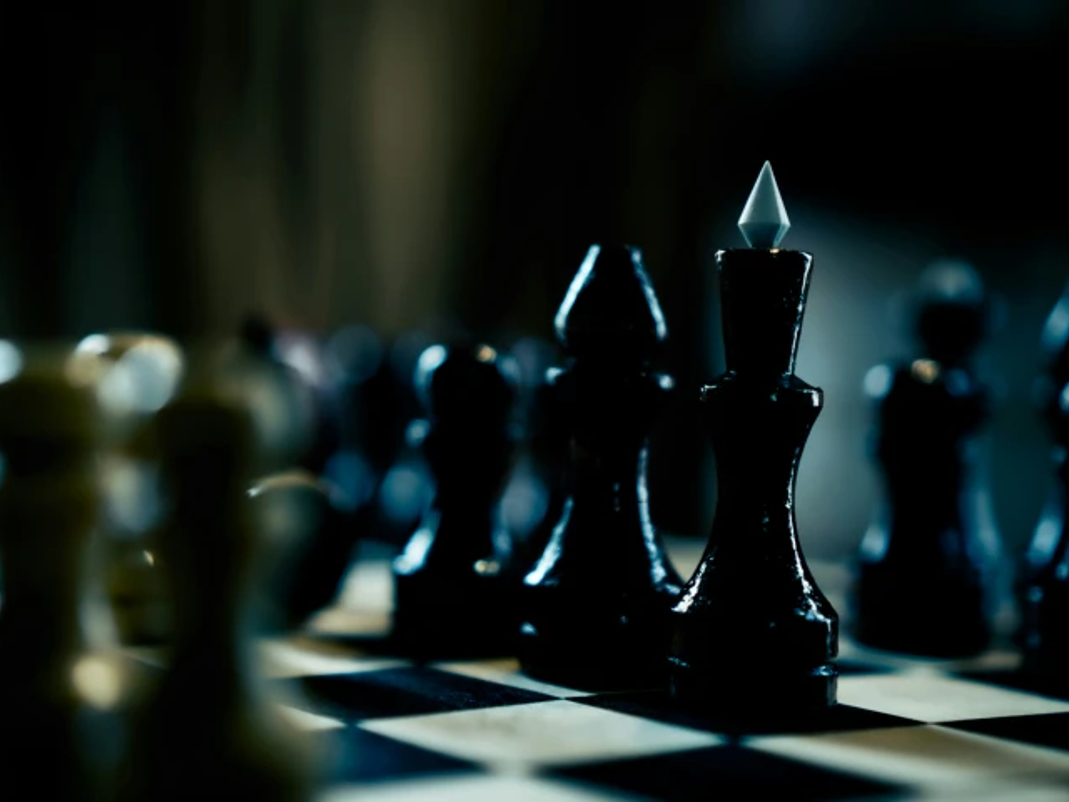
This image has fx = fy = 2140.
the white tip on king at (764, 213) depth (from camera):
31.1 cm
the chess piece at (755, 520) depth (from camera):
31.1 cm
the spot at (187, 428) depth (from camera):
25.0 cm
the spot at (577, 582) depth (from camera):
32.6 cm
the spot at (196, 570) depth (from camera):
25.6 cm
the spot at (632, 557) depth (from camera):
32.9 cm
